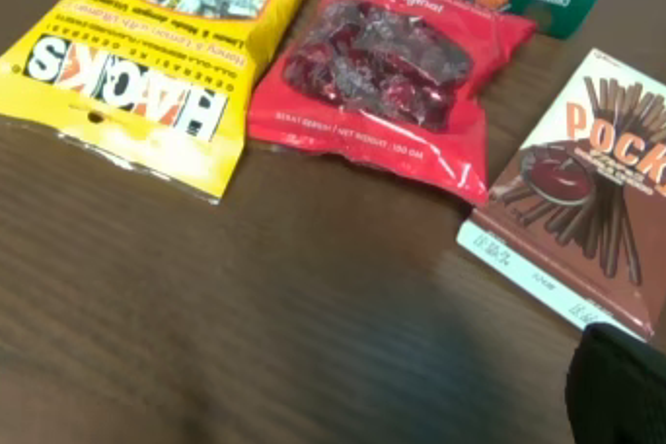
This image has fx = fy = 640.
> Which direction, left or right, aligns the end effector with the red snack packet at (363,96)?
Right.
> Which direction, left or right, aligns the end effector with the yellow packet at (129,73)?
Left.
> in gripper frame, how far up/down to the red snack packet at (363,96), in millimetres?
Down: 35 millimetres.
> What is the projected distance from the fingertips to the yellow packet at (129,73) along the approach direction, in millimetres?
184 millimetres.
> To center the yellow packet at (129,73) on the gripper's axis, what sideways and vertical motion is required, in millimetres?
Left: 62 millimetres and down: 24 millimetres.
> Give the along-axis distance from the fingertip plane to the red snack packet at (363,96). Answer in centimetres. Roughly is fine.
18 centimetres.
